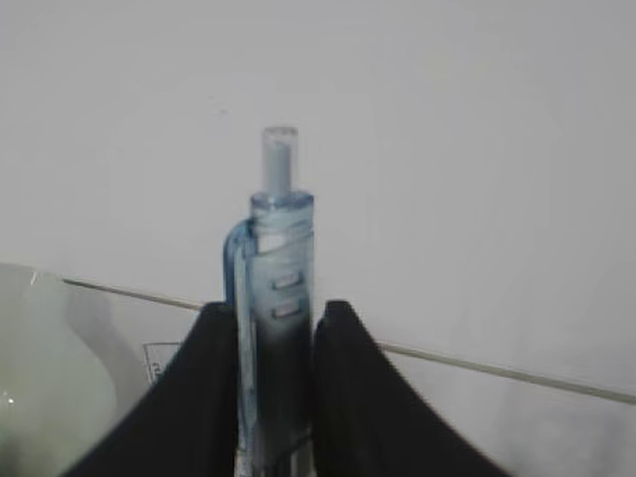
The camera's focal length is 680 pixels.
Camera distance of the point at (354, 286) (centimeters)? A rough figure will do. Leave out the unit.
36

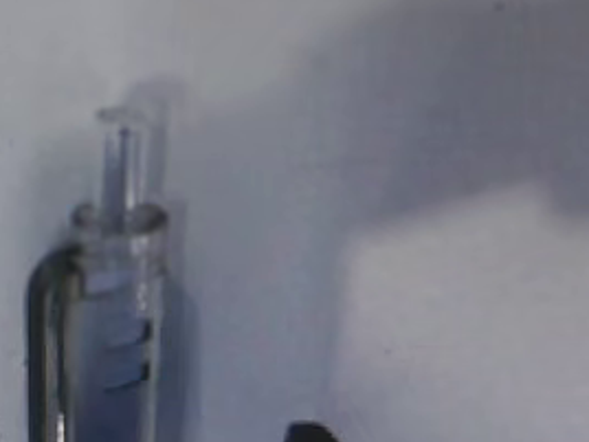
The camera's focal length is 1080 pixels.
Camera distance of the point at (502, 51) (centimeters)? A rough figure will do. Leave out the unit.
12

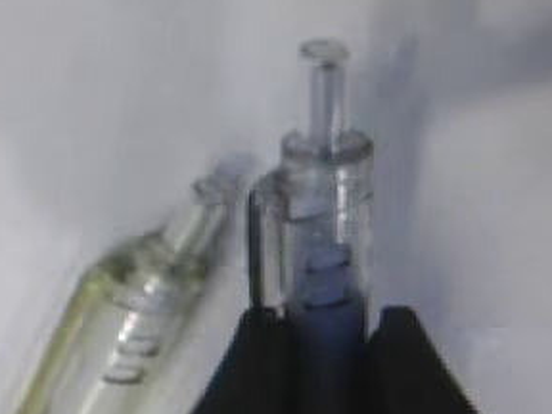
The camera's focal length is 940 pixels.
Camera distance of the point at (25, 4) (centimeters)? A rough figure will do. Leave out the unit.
13

